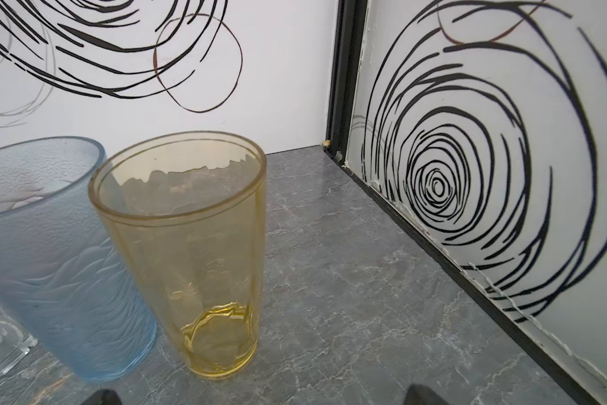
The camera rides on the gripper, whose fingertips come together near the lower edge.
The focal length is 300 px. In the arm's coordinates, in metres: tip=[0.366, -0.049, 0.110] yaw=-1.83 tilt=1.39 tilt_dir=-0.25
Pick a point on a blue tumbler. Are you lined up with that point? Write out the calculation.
Blue tumbler: at (40, 224)
Where the gripper would land if it went straight down: below the picture
Offset right in the picture ~ -0.091 m
Offset up in the picture ~ 0.060 m
Picture right, in the arm's axes = (cos(yaw), sin(yaw)) = (cos(-1.83), sin(-1.83)) = (-0.256, -0.967)
Picture up, in the arm's axes = (-sin(yaw), cos(yaw)) = (0.967, -0.256)
Move = offset right * picture right + offset up * picture up = -0.091 * (-0.256, -0.967) + 0.060 * (0.967, -0.256) = (0.081, 0.073) m
Target = tip + move = (0.366, -0.049) + (0.081, 0.073) = (0.447, 0.024) m
Length of the move = sqrt(0.081**2 + 0.073**2) = 0.109 m
Lined up (within 0.02 m)? 0.109 >= 0.02, so no
